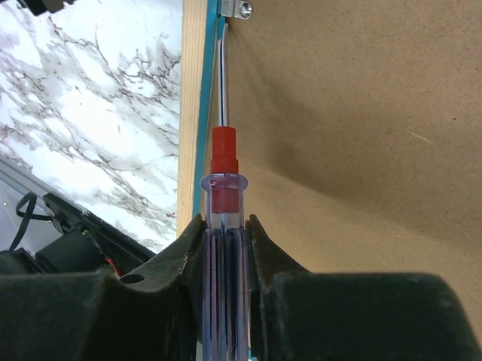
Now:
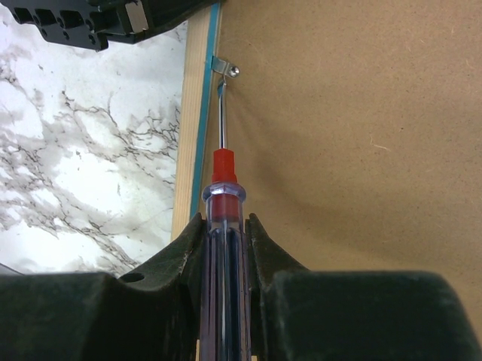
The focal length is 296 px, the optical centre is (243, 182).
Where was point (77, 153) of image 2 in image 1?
[76, 87]
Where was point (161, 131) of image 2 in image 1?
[151, 76]
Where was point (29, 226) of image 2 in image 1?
[50, 150]
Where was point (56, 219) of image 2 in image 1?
[70, 148]
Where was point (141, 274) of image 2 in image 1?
on the gripper
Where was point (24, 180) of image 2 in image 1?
[36, 107]
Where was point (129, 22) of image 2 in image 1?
moved
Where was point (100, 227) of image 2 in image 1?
[108, 162]
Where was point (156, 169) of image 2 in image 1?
[150, 115]
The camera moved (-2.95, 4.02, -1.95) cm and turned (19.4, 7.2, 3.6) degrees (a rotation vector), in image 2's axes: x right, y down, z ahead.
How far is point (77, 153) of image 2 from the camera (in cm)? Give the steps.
Same point in image 1: (76, 87)
Lens distortion: small
With the camera's turn undone = (76, 87) rotated by (-19.4, -7.2, -3.6) degrees = (29, 199)
Parallax in x = 29 - 77 = -48 px
Pixels from centre = 29 - 243 = -214 px
Depth = (focal length * move right - pixels from centre * move ahead) / parallax = (296 * (-2.95) - (-214) * (-1.95)) / (-48) = (-873.2 - 417.3) / (-48) = -1290.5 / (-48) = 26.9 cm
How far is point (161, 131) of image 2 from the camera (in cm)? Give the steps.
Same point in image 1: (151, 76)
Lens distortion: small
With the camera's turn undone = (151, 76) rotated by (-19.4, -7.2, -3.6) degrees = (111, 185)
Parallax in y = 185 - 131 = 54 px
Pixels from centre = 185 - 182 = 3 px
Depth = (focal length * move down - pixels from centre * move ahead) / parallax = (296 * 4.02 - 3 * (-1.95)) / 54 = (1189.92 - (-5.85)) / 54 = 1195.77 / 54 = 22.1 cm
